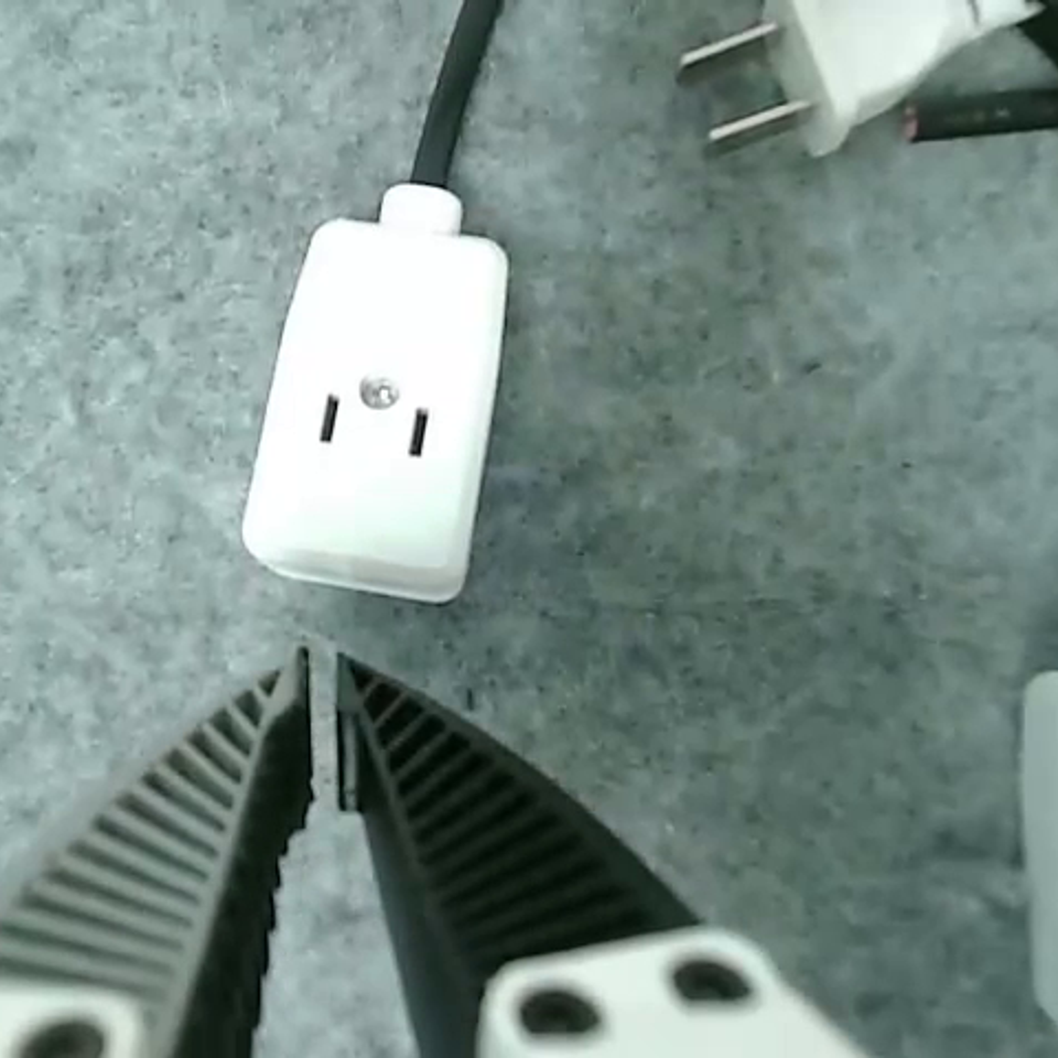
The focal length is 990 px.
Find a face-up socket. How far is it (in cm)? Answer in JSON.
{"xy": [378, 422], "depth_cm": 13.1}
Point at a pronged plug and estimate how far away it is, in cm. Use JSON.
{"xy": [823, 45], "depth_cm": 13.7}
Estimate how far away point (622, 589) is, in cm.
14.9
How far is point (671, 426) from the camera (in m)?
0.150
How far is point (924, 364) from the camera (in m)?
0.147
